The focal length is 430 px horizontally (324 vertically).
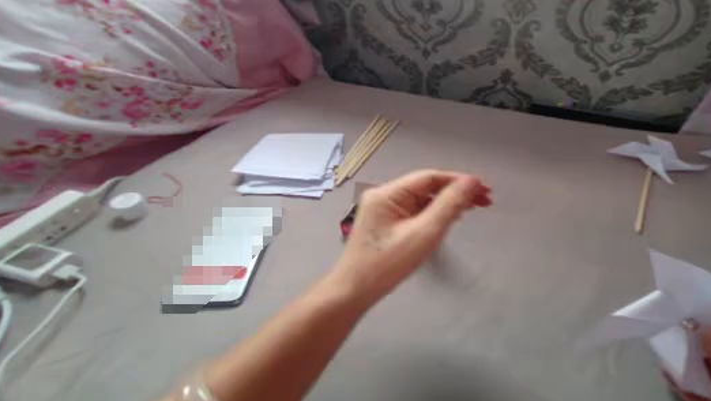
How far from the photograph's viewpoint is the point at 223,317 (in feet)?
1.431

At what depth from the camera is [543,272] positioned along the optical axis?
428mm

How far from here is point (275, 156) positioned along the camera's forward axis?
605 mm

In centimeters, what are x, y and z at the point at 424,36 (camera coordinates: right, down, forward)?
(13.4, -42.8, 79.3)

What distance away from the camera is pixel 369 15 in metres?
0.812

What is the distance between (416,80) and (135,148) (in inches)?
21.99

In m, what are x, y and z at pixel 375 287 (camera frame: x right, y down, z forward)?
(0.014, 0.066, 0.275)

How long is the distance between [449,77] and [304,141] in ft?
1.358

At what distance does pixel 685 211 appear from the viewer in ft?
1.538

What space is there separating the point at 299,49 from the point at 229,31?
0.173m

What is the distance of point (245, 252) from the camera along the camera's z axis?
0.471 m

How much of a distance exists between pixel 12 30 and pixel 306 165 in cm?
40.2

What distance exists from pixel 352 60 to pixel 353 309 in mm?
826

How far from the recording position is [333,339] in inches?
11.59

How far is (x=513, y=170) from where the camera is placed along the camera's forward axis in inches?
21.87

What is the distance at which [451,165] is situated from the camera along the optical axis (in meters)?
0.575

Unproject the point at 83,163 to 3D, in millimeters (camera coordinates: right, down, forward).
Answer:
(-366, -74, 654)

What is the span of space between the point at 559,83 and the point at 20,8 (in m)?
0.808
